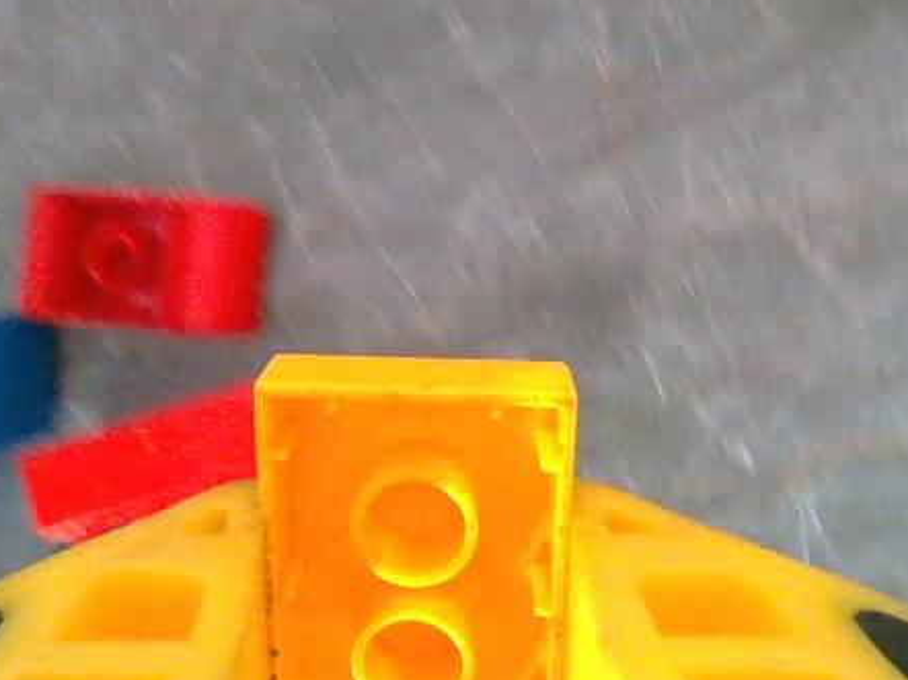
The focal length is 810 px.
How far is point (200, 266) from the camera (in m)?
0.187
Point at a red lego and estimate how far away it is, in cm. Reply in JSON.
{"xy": [116, 255], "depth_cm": 19.3}
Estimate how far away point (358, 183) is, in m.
0.202
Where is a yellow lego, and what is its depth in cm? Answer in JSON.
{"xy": [418, 477], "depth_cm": 7.6}
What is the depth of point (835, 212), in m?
0.181
